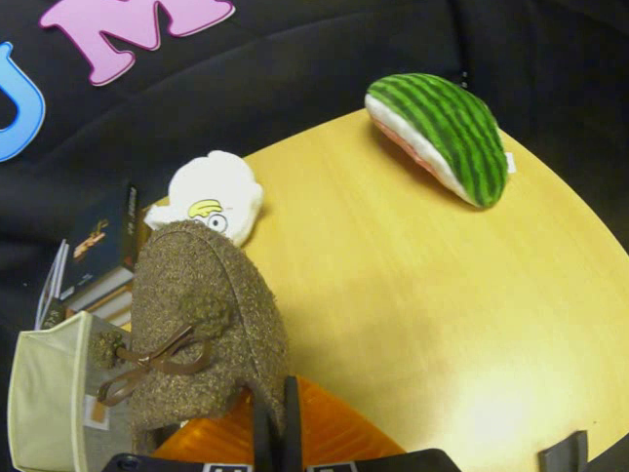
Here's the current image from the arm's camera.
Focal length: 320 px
I'd like the distance from the camera to the boxy storage box at pixel [49, 404]. Use a full sentence.
The boxy storage box at pixel [49, 404] sits 28.4 cm from the camera.
How much larger is the depth of pixel [385, 249] than that of pixel [446, 448]? Use a full sentence.
Subtracting the depth of pixel [446, 448] from that of pixel [385, 249] gives 18.9 cm.
Checking: how far is the boxy storage box at pixel [49, 404] from pixel [216, 380]? Use a full sentence.
Pixel [216, 380] lies at a distance from the boxy storage box at pixel [49, 404] of about 45.6 cm.
I'd like the distance from the camera to pixel [99, 374]. Tell me briefly.
In camera coordinates, pixel [99, 374] has a depth of 24.2 cm.
How far away does pixel [385, 58] sit from the point where this was shot? Tell me briefly.
The camera's distance to pixel [385, 58] comes out to 71.2 cm.
how far away is pixel [324, 367] from the camera in this shot
Use a full sentence.
Seen from the camera, pixel [324, 367] lies at a depth of 33.6 cm.
